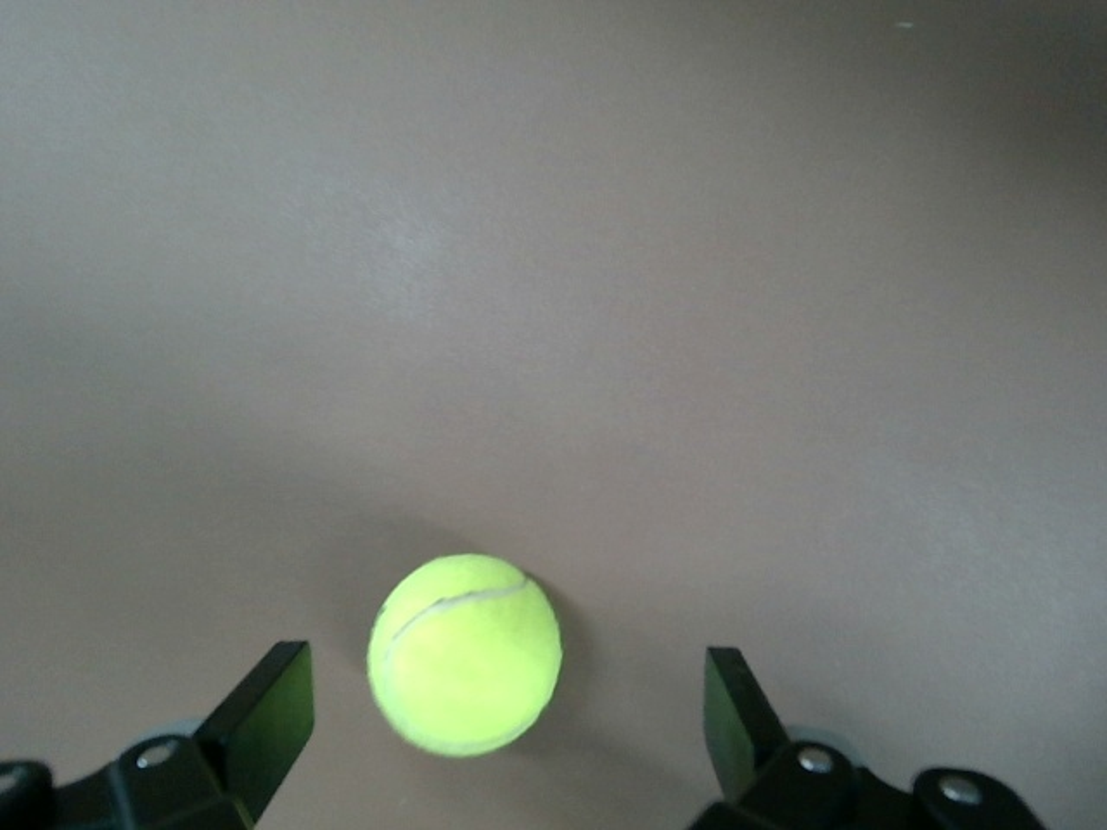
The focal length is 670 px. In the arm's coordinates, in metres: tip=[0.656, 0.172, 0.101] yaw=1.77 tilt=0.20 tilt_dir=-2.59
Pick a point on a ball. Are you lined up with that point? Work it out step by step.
Ball: pixel (464, 654)
Spot straight below the gripper: (539, 601)
Error right in the image ≈ -0.022 m
Error up in the image ≈ -0.012 m
Image right, in the arm's axes = (cos(yaw), sin(yaw)) = (cos(1.77), sin(1.77)) = (-0.198, 0.980)
Image up, in the arm's axes = (-sin(yaw), cos(yaw)) = (-0.980, -0.198)
Move = error right · image right + error up · image up = -0.022 · (-0.198, 0.980) + (-0.012) · (-0.980, -0.198) = (0.016, -0.019) m
New position = tip + move = (0.656, 0.172) + (0.016, -0.019) = (0.672, 0.153) m
Length of the move = √(0.016² + (-0.019)²) = 0.025 m
Lined up (within 0.02 m)? 0.025 ≥ 0.02, so no
